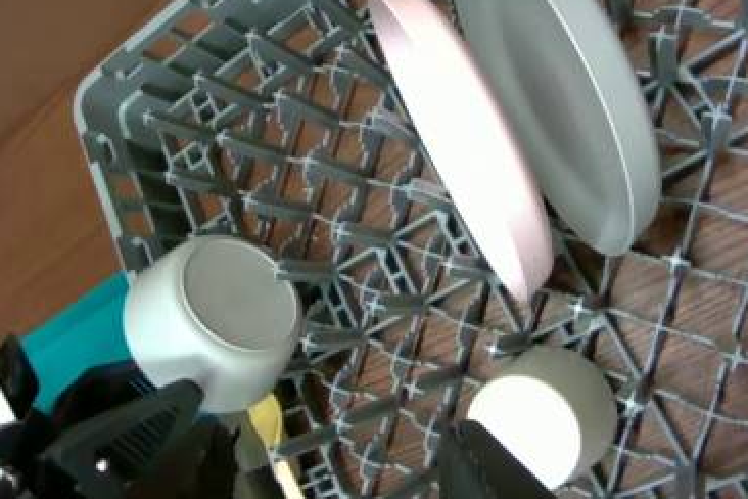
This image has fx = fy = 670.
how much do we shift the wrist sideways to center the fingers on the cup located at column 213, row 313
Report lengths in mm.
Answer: My estimate is 73 millimetres left.
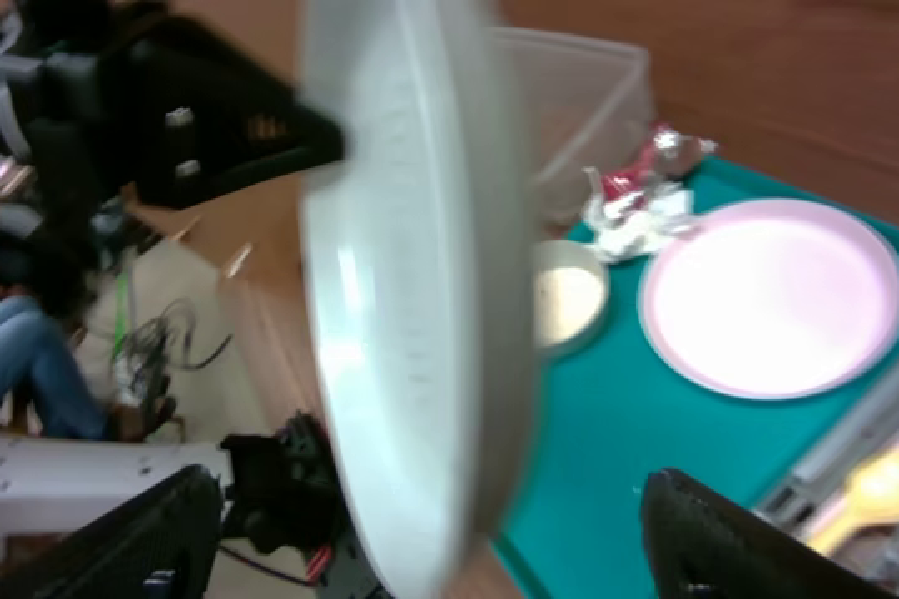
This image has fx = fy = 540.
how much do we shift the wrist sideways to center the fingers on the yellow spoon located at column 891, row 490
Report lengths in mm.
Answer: My estimate is 273 millimetres right.
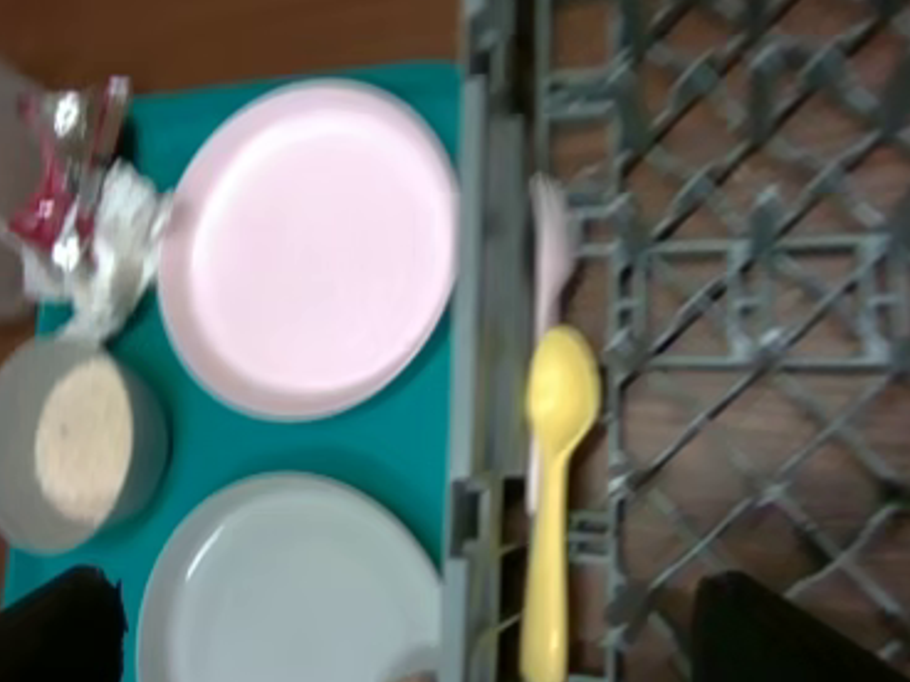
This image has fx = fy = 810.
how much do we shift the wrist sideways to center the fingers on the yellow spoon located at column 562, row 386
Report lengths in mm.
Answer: My estimate is 66 millimetres right.
